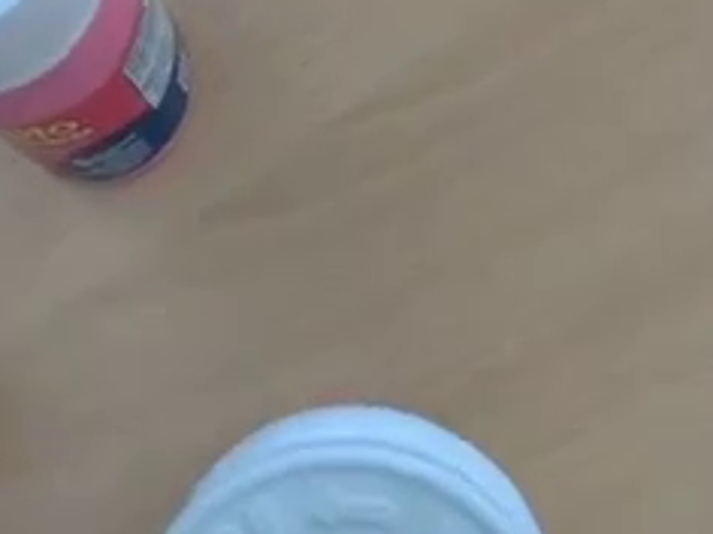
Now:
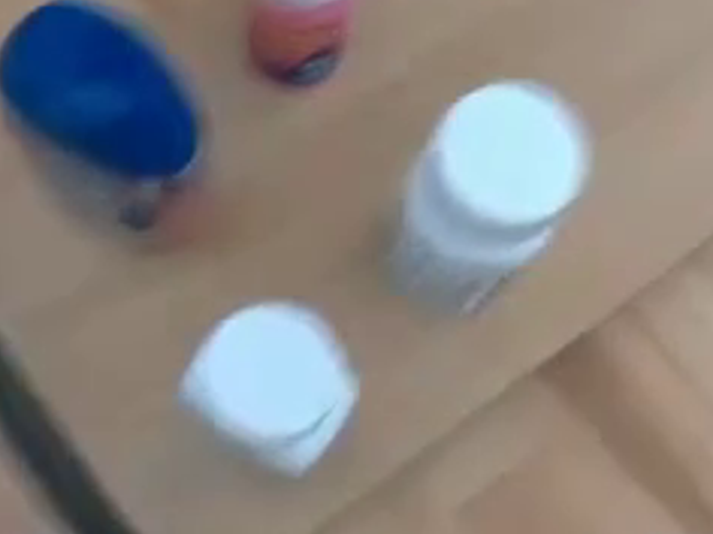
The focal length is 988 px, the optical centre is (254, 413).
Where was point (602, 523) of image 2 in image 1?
out of view
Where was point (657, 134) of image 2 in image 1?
out of view
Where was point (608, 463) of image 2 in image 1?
out of view
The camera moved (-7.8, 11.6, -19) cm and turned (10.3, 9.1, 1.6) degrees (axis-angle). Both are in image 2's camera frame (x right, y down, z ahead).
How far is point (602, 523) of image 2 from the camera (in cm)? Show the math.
In image 1: out of view, so can't triangulate
Estimated depth ≈ 40.1 cm
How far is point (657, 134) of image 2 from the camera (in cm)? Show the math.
In image 1: out of view, so can't triangulate
Estimated depth ≈ 38.2 cm
